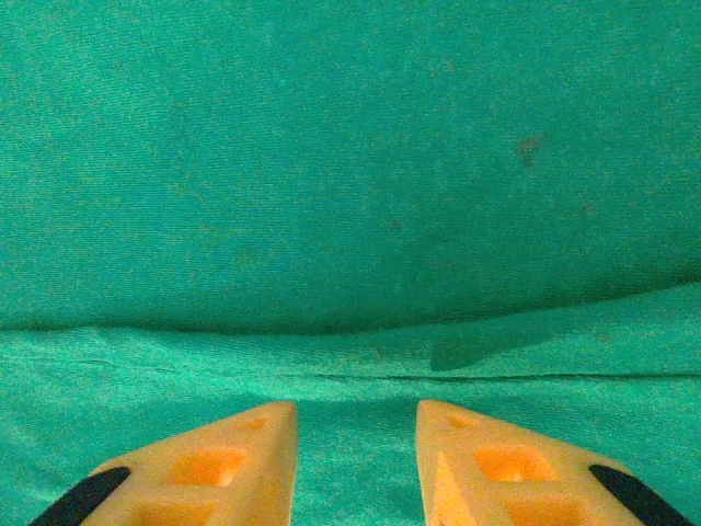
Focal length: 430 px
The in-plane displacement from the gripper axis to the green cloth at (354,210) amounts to 0.1 centimeters left and 3.7 centimeters up.
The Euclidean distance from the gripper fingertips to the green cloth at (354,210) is 4.8 centimeters.
